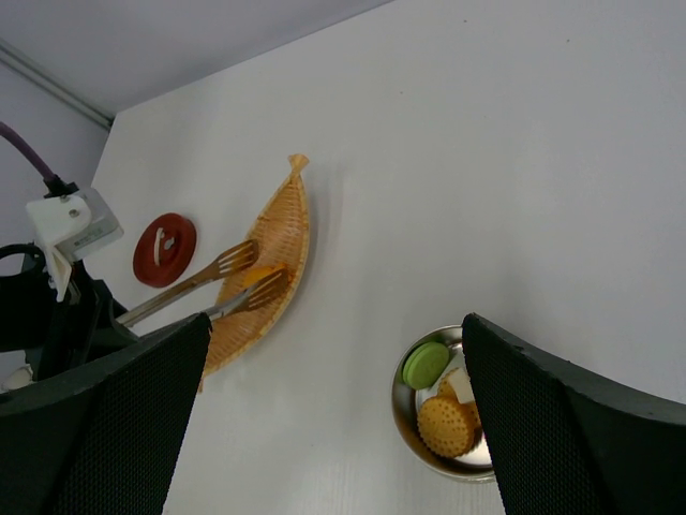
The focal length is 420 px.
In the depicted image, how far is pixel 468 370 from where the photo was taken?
142 mm

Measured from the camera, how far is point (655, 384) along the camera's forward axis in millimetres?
296

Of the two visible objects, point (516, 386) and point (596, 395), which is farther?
point (516, 386)

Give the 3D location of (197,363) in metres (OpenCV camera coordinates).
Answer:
(-0.048, 0.034, 0.138)

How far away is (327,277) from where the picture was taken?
0.472 metres

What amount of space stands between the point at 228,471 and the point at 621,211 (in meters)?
0.453

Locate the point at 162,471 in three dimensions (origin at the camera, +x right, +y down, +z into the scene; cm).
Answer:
(-4.8, 5.6, 11.1)

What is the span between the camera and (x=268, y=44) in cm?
71.4

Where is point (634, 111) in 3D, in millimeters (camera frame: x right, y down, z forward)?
(261, -134, 371)

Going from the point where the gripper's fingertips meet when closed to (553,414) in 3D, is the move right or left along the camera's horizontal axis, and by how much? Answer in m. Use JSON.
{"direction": "right", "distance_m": 0.047}

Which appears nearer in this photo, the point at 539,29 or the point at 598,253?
the point at 598,253

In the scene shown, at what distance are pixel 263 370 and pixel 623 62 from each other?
0.477 metres

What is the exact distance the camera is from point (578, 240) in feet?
1.166

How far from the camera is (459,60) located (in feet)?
1.613

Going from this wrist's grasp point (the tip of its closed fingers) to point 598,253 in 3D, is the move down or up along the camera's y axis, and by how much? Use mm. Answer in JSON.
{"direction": "up", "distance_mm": 26}

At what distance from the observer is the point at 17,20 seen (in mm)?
717

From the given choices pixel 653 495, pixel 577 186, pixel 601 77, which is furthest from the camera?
pixel 601 77

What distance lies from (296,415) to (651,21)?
51.4 centimetres

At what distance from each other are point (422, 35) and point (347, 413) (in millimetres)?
465

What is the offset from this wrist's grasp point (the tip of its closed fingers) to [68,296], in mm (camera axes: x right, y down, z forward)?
(-196, 5, 152)

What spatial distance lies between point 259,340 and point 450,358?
0.230m

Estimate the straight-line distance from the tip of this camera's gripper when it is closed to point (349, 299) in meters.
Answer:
0.298

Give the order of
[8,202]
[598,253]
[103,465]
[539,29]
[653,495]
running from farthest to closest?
1. [8,202]
2. [539,29]
3. [598,253]
4. [103,465]
5. [653,495]

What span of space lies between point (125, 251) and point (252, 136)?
0.946 ft

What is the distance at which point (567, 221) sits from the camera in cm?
36.6

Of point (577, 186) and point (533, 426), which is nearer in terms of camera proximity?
point (533, 426)

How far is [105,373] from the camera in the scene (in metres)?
0.090
